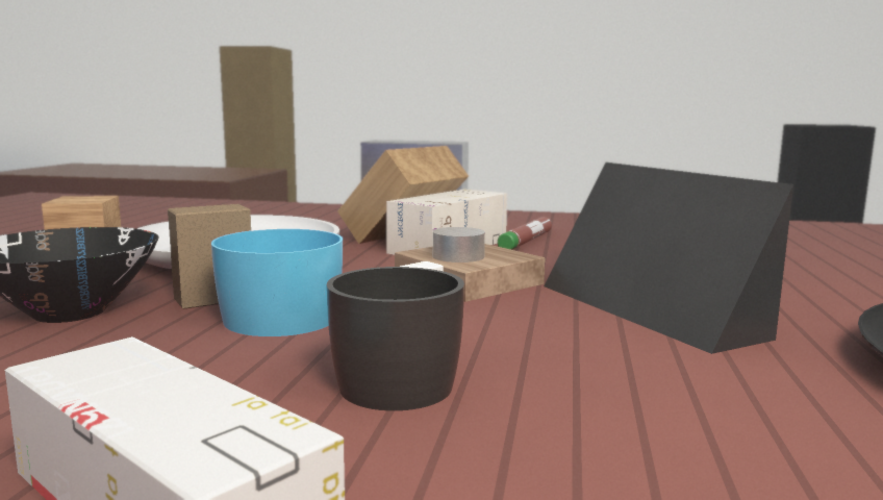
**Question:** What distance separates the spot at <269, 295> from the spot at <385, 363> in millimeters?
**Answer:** approximately 105 mm

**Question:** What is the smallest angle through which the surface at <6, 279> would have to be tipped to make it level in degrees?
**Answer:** approximately 56°

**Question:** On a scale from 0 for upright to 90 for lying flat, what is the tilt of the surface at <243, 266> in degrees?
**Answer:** approximately 1°

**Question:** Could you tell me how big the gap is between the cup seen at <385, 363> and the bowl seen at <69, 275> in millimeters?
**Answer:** approximately 132 mm

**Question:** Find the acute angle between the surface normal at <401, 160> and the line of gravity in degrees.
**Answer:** approximately 46°

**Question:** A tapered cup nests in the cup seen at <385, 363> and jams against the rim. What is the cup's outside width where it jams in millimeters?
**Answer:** approximately 49 mm

